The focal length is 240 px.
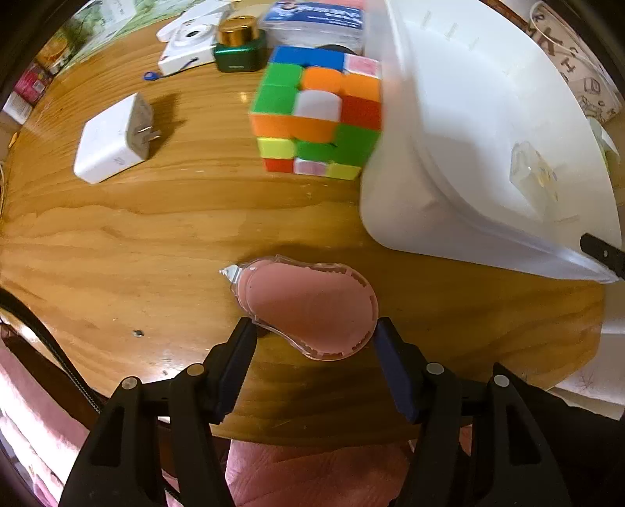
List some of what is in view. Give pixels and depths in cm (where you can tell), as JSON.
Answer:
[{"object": "pink correction tape dispenser", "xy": [308, 307], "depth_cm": 11.1}, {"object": "gold cap", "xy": [238, 31]}, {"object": "white plastic bin", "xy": [460, 129], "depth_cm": 15.1}, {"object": "white charger plug", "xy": [113, 140]}, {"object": "colourful puzzle cube", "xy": [320, 113], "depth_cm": 8.4}, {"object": "wooden table", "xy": [156, 242], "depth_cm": 12.6}]

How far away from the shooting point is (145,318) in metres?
0.121

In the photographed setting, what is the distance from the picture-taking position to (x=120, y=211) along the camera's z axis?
125mm

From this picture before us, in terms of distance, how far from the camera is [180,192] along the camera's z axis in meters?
0.130

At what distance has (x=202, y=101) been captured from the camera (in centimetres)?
13.7

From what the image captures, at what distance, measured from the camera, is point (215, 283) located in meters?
0.127

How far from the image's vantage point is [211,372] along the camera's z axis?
0.074 metres

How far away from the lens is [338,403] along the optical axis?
0.126 metres

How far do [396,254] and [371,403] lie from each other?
9.4cm

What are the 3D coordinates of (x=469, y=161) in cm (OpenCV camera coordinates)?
(12.3, -7.8, 14.8)

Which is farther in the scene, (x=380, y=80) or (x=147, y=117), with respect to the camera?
(x=147, y=117)

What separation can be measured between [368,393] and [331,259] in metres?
0.085

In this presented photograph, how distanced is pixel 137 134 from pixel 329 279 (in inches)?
6.21

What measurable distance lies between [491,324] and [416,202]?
14.2cm

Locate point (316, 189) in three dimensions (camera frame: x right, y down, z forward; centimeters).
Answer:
(0.2, -4.2, 13.6)

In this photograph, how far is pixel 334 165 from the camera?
0.400 ft

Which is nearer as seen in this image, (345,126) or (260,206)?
(345,126)
